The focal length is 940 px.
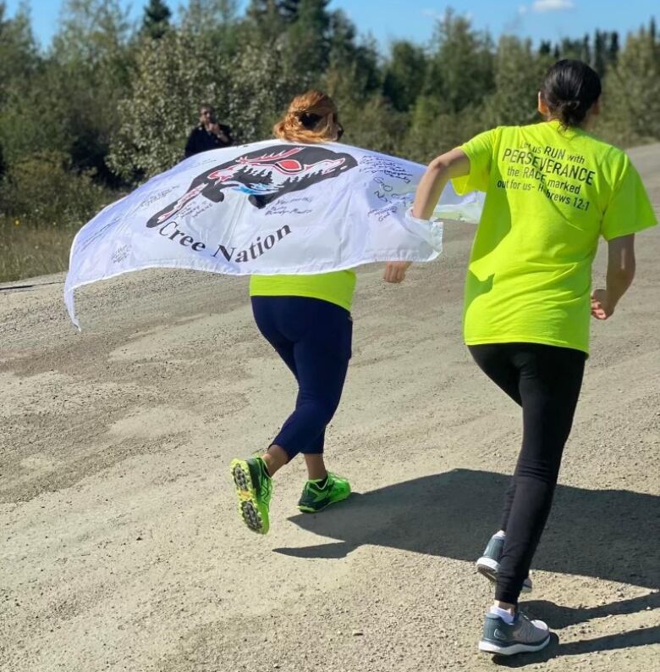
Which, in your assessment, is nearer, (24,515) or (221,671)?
(221,671)

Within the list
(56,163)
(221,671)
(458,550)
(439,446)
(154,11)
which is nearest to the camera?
(221,671)

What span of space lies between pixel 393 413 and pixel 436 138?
34.3 meters

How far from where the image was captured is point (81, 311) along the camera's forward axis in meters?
8.44

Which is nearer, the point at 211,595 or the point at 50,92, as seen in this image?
the point at 211,595

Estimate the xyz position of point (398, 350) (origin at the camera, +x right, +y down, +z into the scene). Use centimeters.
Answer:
(52, 11, 709)

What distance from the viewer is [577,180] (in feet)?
10.6

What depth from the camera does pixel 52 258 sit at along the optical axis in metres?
11.9

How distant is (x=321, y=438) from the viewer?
4574 mm

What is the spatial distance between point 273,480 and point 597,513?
5.51ft

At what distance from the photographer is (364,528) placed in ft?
14.4

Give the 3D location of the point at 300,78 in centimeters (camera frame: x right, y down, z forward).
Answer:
(-91, -806, 2952)

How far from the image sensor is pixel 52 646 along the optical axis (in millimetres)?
3580

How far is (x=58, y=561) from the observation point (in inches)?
167

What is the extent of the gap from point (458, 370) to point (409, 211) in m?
3.16

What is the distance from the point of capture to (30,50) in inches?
1748

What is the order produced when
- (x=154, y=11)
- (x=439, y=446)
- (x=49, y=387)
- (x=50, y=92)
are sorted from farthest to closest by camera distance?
(x=154, y=11), (x=50, y=92), (x=49, y=387), (x=439, y=446)

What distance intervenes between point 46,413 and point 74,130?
1167 inches

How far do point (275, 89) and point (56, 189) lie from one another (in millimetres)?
7200

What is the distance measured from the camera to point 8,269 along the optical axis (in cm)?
1134

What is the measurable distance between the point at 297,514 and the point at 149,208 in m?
1.64

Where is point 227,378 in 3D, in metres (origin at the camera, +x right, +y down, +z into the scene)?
(-0.72, 0.30, 6.61)
